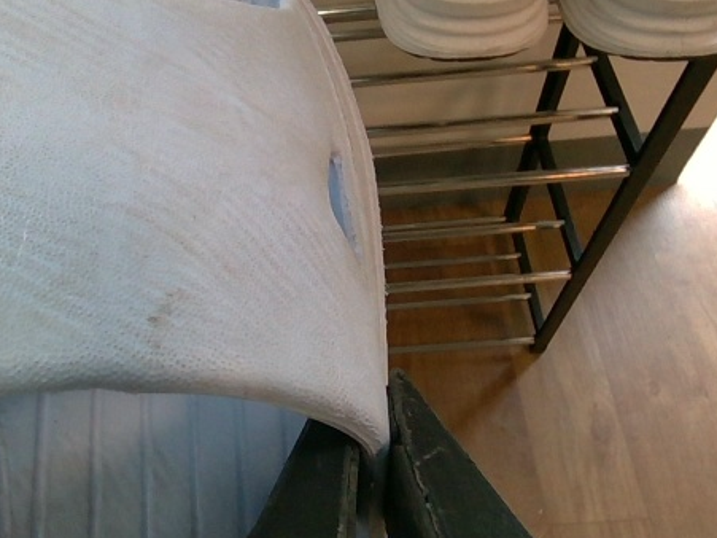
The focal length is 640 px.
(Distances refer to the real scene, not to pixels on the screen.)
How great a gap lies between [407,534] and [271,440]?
0.043 m

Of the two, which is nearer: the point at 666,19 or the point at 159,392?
the point at 159,392

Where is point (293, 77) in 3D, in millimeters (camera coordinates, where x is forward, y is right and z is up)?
(97, -10, 30)

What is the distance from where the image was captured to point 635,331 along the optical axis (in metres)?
0.771

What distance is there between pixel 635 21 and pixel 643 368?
566 mm

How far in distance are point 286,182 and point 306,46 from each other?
1.38 inches

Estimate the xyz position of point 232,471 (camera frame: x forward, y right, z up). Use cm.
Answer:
(11.3, -2.3, -3.6)

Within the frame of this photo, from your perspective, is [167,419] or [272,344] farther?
[167,419]

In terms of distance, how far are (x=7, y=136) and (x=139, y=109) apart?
0.050 feet

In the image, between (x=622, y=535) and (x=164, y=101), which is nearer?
(x=164, y=101)

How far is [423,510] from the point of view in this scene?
70mm

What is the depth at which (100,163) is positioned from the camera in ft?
0.229

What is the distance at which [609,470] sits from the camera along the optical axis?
0.687 m

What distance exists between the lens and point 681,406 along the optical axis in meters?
0.723

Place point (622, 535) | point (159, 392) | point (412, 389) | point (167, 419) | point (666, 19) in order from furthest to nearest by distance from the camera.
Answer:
point (622, 535) → point (666, 19) → point (167, 419) → point (412, 389) → point (159, 392)

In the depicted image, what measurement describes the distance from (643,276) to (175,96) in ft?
2.719

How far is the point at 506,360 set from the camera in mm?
753

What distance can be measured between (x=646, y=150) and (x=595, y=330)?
377mm

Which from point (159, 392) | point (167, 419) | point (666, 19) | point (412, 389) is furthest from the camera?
point (666, 19)

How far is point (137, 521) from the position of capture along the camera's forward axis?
0.113m

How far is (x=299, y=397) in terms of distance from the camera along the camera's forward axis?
0.234ft

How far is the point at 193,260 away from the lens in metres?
0.068

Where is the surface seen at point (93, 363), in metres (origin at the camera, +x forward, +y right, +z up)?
(0.059, -0.025, -0.009)
